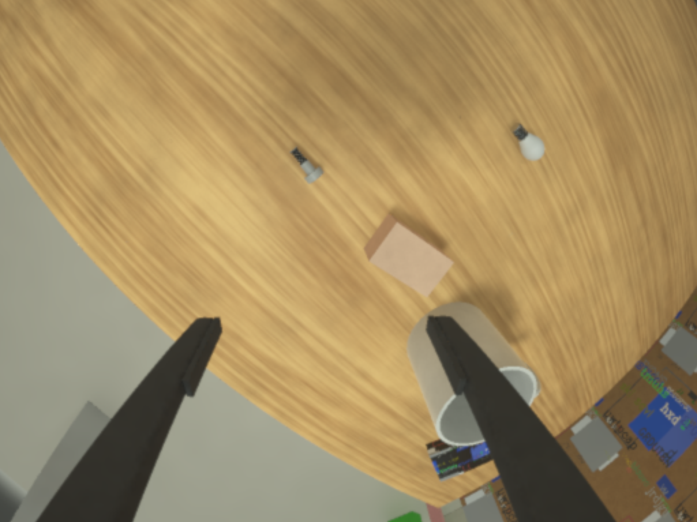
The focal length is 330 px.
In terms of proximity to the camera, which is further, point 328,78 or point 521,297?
point 521,297

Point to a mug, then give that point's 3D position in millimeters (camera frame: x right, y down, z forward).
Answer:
(438, 386), at (70, 97, 237)

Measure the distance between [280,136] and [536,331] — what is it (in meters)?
0.339

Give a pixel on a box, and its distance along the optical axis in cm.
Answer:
[456,458], 37.8 cm

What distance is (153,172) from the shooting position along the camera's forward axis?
23.6cm

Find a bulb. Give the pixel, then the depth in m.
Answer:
(528, 142), 0.239 m

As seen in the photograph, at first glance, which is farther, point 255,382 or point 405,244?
point 255,382

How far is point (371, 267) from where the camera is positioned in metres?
0.286

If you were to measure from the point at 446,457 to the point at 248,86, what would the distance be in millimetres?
472

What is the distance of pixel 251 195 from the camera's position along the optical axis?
25.3cm

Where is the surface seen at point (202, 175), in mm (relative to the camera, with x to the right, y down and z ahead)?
(-117, -69, 242)

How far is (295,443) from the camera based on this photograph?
1.300 metres

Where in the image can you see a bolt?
(307,166)

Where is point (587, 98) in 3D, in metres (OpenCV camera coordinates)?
(0.245, -0.158, 0.244)

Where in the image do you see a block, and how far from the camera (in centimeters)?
(407, 255), 25.2 centimeters

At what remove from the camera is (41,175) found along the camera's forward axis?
0.218 meters

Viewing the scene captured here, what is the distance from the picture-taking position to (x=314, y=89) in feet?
0.746

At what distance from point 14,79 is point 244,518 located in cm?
235.1

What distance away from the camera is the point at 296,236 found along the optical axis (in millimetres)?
269

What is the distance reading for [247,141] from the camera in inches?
9.32

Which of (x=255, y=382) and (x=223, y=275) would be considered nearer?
(x=223, y=275)

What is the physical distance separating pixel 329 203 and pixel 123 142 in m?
0.188
